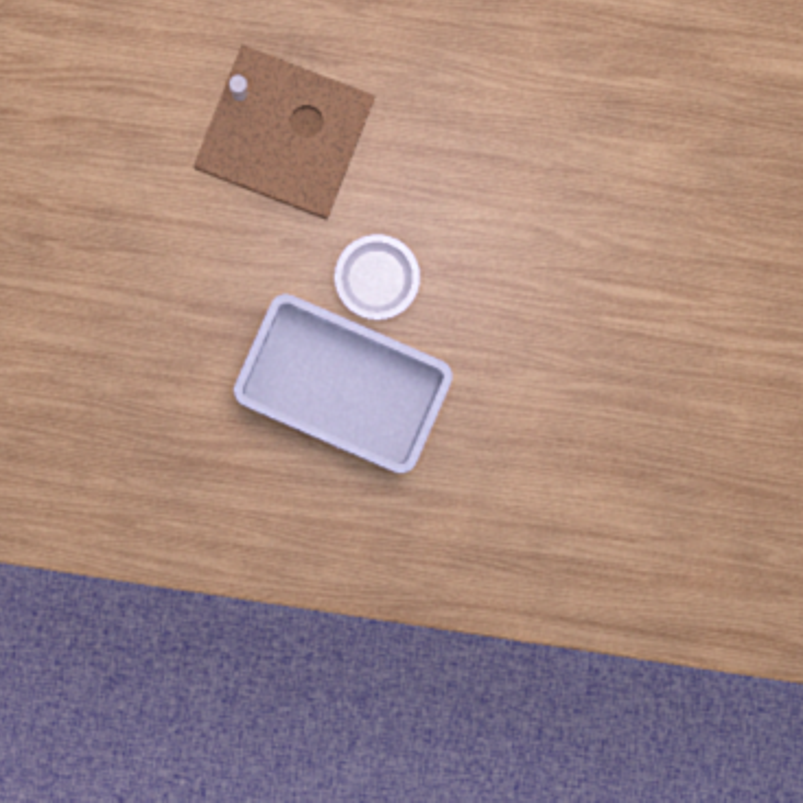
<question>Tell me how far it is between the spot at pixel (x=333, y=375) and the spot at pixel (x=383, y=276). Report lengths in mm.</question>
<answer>82</answer>
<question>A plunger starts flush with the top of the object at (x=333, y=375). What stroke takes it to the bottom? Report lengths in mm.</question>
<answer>29</answer>
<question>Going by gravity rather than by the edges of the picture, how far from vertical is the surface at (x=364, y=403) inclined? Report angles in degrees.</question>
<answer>90</answer>
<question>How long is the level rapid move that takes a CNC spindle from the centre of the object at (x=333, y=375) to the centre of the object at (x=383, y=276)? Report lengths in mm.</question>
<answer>83</answer>
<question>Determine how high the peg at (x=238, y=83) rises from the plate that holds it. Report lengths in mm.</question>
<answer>23</answer>
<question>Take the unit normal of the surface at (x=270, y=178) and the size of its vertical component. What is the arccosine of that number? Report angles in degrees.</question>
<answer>0</answer>
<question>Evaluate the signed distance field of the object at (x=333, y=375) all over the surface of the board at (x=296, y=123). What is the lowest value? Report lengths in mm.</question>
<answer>66</answer>
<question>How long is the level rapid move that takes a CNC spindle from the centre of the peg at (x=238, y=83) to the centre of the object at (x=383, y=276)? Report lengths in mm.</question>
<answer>170</answer>
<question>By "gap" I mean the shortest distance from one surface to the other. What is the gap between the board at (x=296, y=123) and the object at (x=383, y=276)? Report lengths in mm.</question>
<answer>26</answer>
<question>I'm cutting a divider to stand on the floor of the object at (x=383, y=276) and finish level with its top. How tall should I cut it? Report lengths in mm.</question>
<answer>7</answer>
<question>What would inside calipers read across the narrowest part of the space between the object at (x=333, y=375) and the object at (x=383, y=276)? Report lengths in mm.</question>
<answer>9</answer>
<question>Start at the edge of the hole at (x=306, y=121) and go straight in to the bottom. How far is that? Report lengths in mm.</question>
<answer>9</answer>
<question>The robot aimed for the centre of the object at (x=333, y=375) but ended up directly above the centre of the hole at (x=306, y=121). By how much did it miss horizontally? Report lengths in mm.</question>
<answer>196</answer>
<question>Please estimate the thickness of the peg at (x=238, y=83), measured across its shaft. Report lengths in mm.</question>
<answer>12</answer>
